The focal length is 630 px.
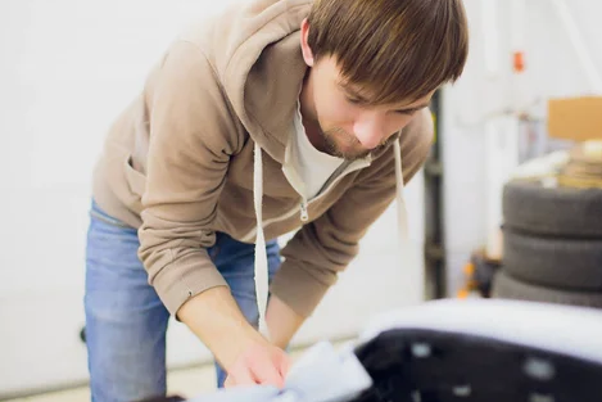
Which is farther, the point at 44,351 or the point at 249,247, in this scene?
the point at 44,351

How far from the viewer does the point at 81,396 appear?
75.1 inches

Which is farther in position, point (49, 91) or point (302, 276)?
point (49, 91)

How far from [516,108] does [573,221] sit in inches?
24.5

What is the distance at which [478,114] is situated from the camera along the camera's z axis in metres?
2.23

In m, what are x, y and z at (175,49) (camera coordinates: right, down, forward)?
(-0.17, -0.20, 0.84)

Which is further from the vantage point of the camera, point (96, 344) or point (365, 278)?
point (365, 278)

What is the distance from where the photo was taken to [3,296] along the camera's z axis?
6.07ft

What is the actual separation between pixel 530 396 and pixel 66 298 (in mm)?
1640

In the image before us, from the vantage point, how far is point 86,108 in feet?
6.11

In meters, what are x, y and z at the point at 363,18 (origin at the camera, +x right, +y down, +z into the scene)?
(0.07, -0.19, 0.67)

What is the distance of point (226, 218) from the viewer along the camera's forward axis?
101 centimetres

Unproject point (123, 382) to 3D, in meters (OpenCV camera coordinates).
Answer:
(-0.29, 0.30, 1.06)

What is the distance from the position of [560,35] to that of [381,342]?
2053 millimetres

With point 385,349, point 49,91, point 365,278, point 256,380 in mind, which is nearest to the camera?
point 385,349

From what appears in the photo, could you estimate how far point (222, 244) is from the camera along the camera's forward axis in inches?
43.0

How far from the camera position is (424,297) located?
7.69ft

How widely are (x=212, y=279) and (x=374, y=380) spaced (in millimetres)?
340

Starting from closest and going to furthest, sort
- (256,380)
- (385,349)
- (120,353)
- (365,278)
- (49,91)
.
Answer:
(385,349), (256,380), (120,353), (49,91), (365,278)

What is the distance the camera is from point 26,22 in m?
1.77

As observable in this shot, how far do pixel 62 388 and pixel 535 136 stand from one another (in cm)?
184

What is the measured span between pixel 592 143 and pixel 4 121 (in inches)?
65.8

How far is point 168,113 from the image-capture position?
0.80 metres
